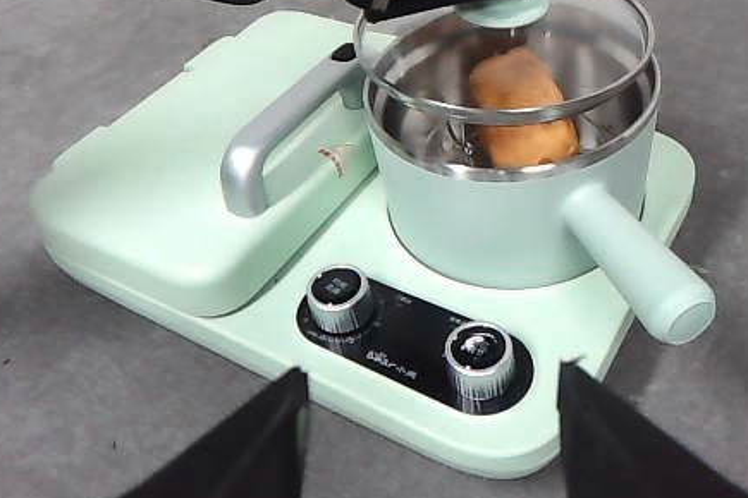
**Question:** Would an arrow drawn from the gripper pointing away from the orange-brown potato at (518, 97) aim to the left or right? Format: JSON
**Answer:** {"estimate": "left"}

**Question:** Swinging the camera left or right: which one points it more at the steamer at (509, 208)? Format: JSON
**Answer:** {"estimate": "right"}

